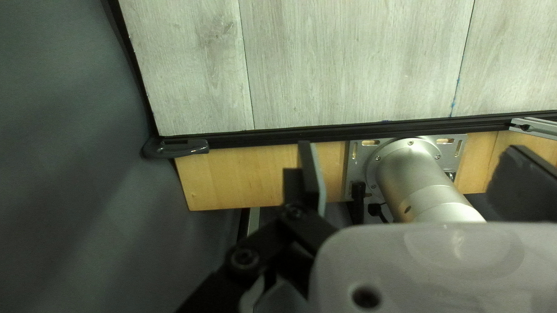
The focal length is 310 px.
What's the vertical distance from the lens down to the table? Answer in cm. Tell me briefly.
The camera is at 45.5 cm.
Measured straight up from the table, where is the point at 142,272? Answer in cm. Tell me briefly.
Its height is 16.7 cm.
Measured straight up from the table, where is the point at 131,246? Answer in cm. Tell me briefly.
Its height is 15.9 cm.
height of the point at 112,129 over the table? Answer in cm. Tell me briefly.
It's 8.5 cm up.
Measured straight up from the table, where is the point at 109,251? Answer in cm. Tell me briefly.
It's 19.0 cm up.
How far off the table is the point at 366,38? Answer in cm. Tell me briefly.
It's 0.0 cm up.
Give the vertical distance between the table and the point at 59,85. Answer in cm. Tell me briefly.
Its height is 13.2 cm.
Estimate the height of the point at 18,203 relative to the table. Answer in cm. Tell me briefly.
It's 24.2 cm up.
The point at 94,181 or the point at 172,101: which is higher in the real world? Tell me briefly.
The point at 94,181 is higher.
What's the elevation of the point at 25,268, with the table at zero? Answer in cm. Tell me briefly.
Its height is 27.2 cm.
